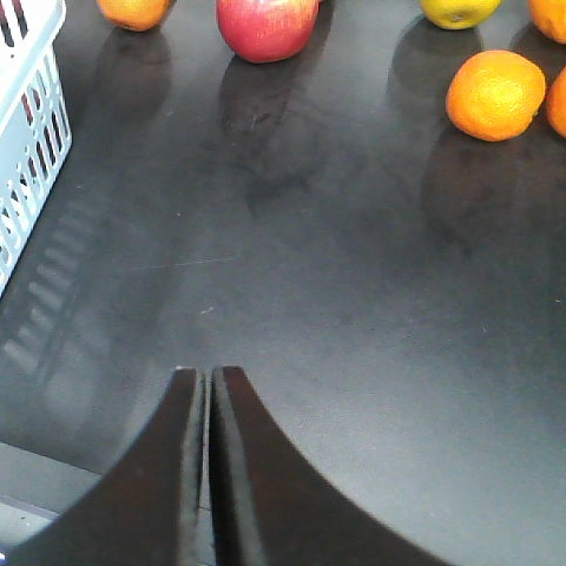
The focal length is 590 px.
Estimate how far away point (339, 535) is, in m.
0.065
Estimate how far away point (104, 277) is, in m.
0.447
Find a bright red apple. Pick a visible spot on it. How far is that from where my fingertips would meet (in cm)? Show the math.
Where the fingertips would meet: at (214, 409), depth ≈ 12.0 cm
Bright red apple: at (265, 30), depth ≈ 52.4 cm
Ahead = object depth - fingertip depth = 52.4 - 12.0 = 40.4 cm
Right of the fingertips ≈ 4.5 cm
Down from the fingertips ≈ -23.5 cm
Distance = sqrt(ahead^2 + right^2 + down^2) = sqrt(40.4^2 + 4.5^2 + (-23.5)^2) = 47.0 cm
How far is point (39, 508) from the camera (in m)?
0.318
